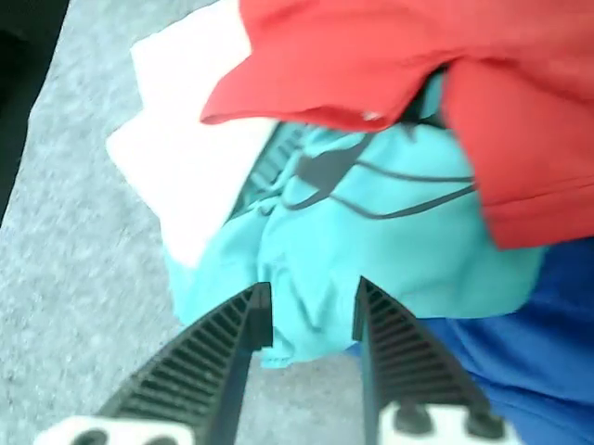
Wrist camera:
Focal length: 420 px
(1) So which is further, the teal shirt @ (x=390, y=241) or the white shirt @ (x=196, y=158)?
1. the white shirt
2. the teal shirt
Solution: 1
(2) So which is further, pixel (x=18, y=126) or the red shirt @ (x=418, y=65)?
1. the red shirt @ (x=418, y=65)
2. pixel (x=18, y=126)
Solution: 2
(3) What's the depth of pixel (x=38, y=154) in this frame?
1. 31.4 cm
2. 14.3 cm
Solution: 1
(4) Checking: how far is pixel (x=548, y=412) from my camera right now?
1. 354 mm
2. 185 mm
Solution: 2
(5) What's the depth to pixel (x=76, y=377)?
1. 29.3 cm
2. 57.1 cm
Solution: 1
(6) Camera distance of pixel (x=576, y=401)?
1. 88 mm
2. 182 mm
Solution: 2
